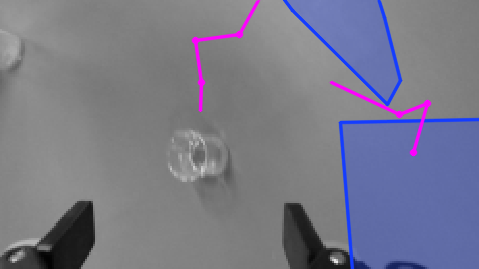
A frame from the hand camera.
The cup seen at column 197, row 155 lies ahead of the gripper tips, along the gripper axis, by 20.5cm.
